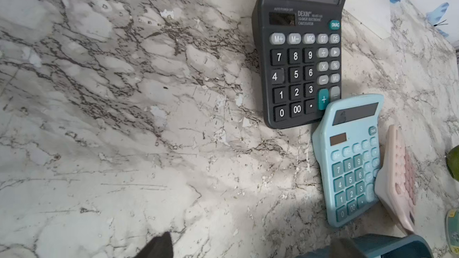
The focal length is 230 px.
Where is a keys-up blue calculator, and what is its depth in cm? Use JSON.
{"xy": [344, 138], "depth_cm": 29.0}
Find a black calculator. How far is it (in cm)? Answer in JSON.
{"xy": [296, 17], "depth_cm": 23.3}
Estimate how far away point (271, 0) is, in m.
0.21
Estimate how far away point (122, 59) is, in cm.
19.0
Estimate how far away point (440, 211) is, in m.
0.46
